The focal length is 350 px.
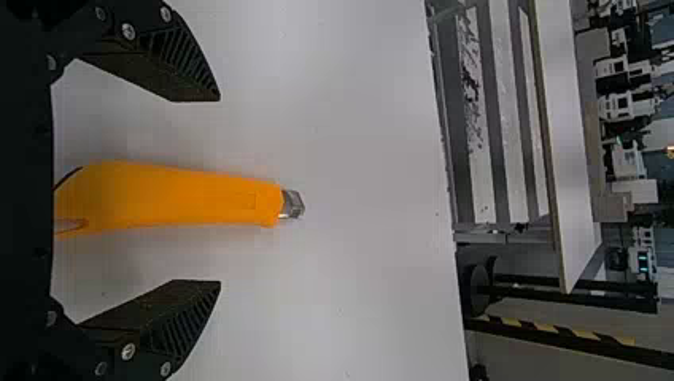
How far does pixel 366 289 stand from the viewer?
31.2 centimetres

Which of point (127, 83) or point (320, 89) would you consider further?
point (320, 89)

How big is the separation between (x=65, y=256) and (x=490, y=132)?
2.891 m

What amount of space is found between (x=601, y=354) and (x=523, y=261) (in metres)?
2.023

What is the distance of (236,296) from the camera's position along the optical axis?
0.719ft

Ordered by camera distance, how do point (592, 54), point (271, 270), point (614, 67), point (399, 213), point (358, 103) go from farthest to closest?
point (614, 67) > point (592, 54) > point (399, 213) > point (358, 103) > point (271, 270)

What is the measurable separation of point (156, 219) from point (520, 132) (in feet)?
11.970

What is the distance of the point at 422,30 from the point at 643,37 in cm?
988.2

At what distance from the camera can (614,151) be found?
738.8 cm

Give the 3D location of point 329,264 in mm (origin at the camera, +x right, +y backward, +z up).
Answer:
(-10, -281, -61)

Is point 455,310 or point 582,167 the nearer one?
point 455,310

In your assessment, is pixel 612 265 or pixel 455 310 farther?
pixel 612 265

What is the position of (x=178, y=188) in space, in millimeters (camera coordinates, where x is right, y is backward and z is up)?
(-83, -175, 0)

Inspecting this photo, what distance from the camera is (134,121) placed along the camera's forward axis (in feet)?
0.601

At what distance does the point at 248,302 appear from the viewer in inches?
8.87

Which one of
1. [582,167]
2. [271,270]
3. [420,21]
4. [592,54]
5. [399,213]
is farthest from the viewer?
[592,54]

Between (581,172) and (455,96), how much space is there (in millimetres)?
1240

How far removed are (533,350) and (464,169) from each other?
1.159 meters

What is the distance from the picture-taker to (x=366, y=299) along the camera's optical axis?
311 mm

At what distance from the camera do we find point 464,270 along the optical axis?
2.256m

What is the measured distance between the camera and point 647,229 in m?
10.646

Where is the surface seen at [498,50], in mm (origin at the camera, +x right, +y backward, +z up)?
(1367, -3009, 1222)

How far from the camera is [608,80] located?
23.863 ft
